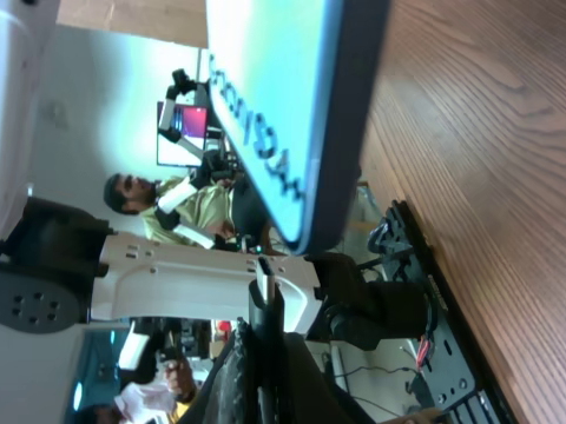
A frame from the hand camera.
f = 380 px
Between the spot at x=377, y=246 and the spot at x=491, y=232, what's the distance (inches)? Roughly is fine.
I get 7 inches.
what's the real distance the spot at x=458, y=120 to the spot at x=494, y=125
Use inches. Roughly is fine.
My estimate is 2 inches.
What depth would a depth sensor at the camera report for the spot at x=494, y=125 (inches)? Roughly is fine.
15 inches from the camera.
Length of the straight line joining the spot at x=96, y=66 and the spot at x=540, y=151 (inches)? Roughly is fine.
Estimated: 154 inches.
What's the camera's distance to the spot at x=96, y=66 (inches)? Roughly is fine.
That's 137 inches.
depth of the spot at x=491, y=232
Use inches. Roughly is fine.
The spot at x=491, y=232 sits about 15 inches away.
